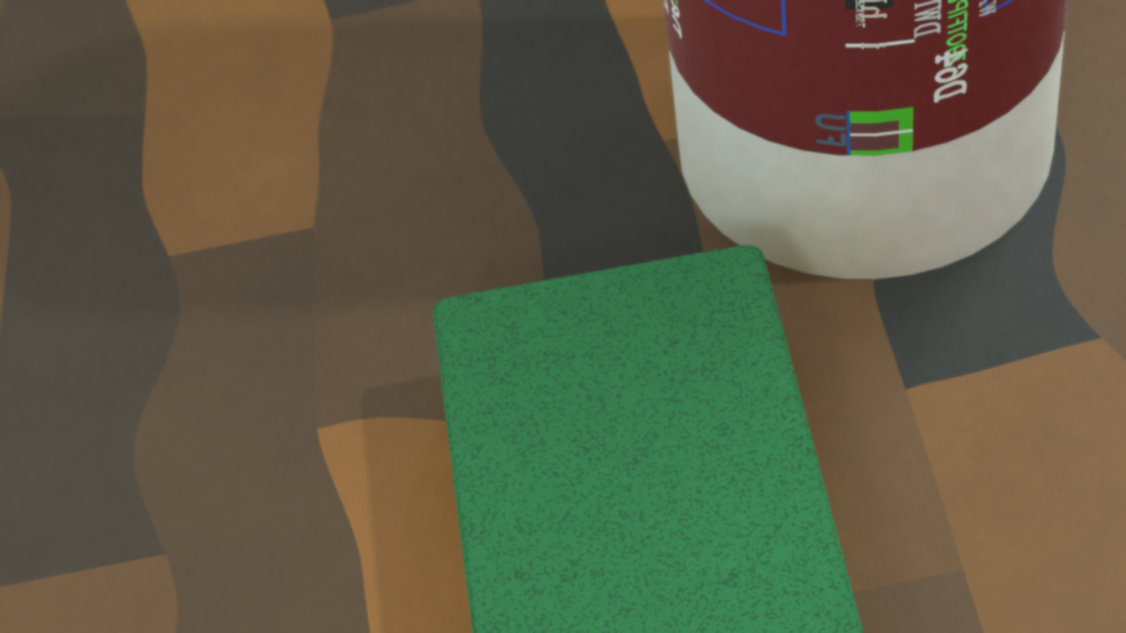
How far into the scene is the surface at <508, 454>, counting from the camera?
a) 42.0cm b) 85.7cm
a) 42.0cm

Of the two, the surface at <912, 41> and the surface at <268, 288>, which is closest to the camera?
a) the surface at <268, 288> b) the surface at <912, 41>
b) the surface at <912, 41>

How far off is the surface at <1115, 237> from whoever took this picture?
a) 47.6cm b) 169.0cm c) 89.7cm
a) 47.6cm

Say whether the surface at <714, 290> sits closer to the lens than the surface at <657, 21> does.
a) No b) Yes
b) Yes

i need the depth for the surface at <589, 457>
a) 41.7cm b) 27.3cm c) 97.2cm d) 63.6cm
a) 41.7cm

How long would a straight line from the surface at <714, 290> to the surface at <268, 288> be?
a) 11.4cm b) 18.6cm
a) 11.4cm

